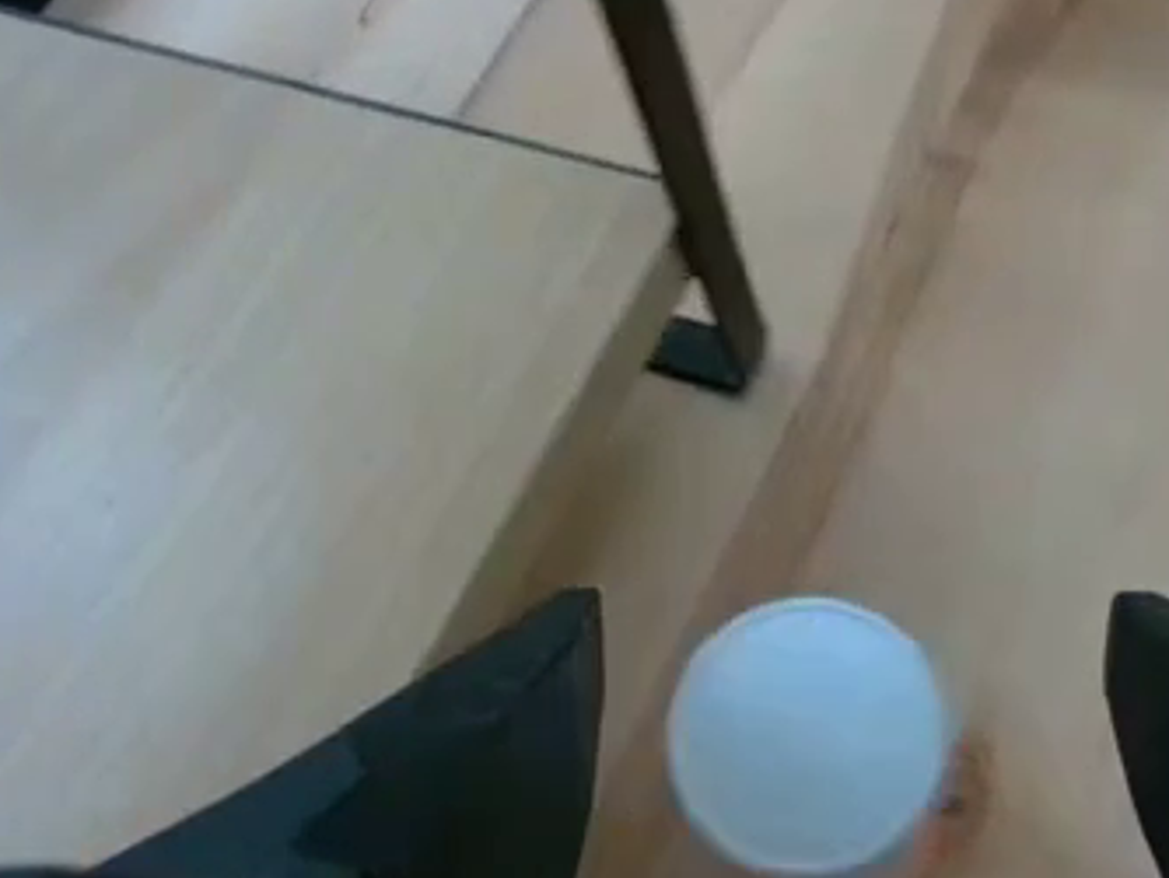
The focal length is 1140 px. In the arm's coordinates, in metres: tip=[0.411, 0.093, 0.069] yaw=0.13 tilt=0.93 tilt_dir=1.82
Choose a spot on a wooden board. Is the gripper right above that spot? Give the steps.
Wooden board: pixel (134, 337)
Spot straight below the gripper: (861, 635)
Offset right in the image ≈ -0.103 m
Offset up in the image ≈ 0.057 m
Image right, in the arm's axes = (cos(yaw), sin(yaw)) = (cos(0.13), sin(0.13)) = (0.992, 0.130)
Image up, in the arm's axes = (-sin(yaw), cos(yaw)) = (-0.130, 0.992)
Move = offset right · image right + offset up · image up = -0.103 · (0.992, 0.130) + 0.057 · (-0.130, 0.992) = (-0.110, 0.043) m
Target = tip + move = (0.411, 0.093) + (-0.110, 0.043) = (0.301, 0.136) m
Distance to move = √((-0.110)² + 0.043²) = 0.118 m
Lined up (within 0.02 m)? 0.118 ≥ 0.02, so no
